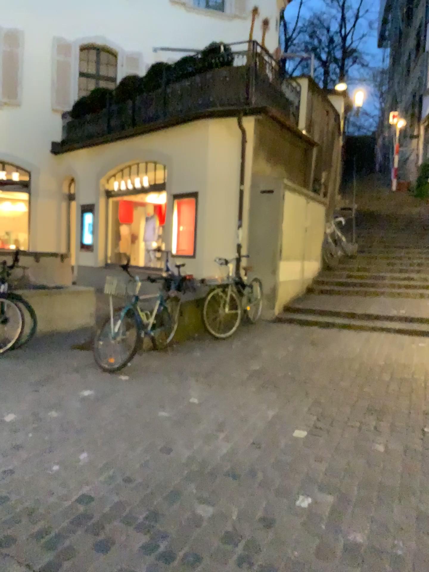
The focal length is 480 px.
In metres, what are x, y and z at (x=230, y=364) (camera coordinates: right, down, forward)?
(0.17, 0.86, 4.87)

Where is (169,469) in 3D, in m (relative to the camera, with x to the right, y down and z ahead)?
(-0.26, 1.12, 2.82)

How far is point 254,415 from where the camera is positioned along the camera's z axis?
3648 millimetres

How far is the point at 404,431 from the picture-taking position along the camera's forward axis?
11.2ft

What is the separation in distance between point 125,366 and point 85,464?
6.15 feet

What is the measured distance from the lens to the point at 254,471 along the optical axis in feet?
9.23

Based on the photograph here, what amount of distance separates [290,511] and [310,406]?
4.84 feet

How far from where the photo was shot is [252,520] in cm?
235

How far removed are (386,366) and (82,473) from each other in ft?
10.7

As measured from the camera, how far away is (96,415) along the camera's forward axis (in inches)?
140

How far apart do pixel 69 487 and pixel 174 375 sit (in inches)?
79.0

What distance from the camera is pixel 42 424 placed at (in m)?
3.38

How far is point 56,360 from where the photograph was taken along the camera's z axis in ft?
16.1

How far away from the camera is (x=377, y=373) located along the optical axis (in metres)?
4.64

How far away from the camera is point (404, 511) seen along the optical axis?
8.03 ft

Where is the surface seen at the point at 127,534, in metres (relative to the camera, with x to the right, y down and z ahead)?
(-0.40, 1.19, 2.23)

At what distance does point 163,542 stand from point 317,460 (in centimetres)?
117
